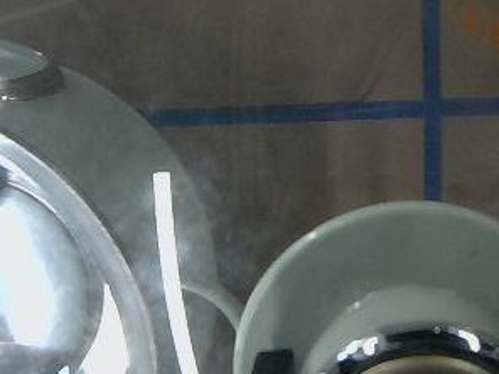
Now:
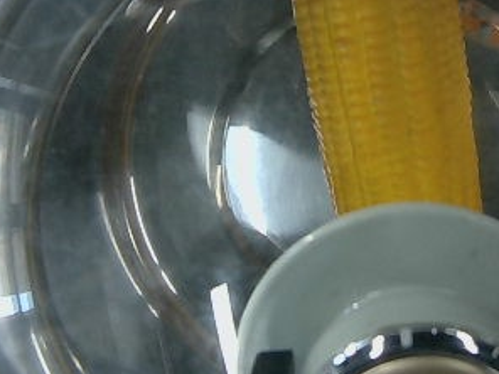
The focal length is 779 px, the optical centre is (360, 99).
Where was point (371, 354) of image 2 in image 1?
moved
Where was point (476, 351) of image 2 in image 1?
moved
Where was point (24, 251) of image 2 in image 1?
out of view
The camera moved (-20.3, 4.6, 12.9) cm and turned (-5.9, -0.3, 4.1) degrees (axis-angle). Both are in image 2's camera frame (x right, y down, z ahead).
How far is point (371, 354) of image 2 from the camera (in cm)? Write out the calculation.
Same point in image 1: it moved, so can't triangulate
Estimated depth ≈ 13.0 cm
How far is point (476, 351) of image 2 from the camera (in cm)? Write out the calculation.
Same point in image 1: it moved, so can't triangulate
Estimated depth ≈ 13.0 cm
